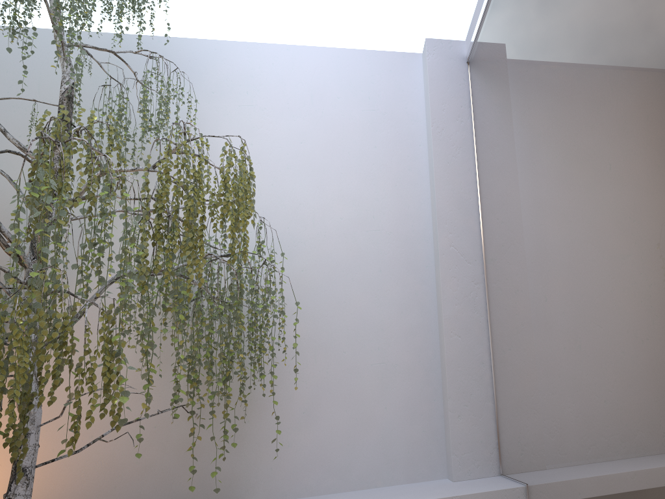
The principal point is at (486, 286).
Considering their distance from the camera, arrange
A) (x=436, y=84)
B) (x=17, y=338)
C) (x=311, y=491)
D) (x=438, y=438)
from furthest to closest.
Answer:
1. (x=436, y=84)
2. (x=438, y=438)
3. (x=311, y=491)
4. (x=17, y=338)

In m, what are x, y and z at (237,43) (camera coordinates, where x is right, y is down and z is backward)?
(-1.71, -1.63, -3.67)

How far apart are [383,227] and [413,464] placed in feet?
5.02

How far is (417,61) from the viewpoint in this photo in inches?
156

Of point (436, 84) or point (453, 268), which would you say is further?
point (436, 84)

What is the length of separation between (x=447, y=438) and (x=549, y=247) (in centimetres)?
152

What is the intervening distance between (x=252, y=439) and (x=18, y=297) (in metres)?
1.74

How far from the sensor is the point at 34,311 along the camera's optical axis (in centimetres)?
192

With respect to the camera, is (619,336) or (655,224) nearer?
(655,224)

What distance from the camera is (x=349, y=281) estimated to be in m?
3.50

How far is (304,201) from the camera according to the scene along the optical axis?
3549 mm

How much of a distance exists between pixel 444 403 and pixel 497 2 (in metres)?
2.38

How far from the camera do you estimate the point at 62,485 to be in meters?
2.90

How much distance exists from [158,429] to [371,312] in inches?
52.5

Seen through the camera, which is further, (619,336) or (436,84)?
(436,84)

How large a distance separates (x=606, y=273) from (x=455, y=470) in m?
1.83

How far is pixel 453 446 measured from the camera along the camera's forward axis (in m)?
3.25

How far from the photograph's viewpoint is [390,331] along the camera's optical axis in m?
3.49

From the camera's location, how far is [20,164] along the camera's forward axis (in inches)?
126

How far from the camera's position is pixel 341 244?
3.54 m

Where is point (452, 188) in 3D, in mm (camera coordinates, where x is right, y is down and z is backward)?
(-237, -646, -3611)

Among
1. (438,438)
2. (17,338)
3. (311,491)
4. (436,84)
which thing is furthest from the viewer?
(436,84)

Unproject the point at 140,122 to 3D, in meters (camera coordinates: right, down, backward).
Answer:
(-2.18, -1.02, -3.41)
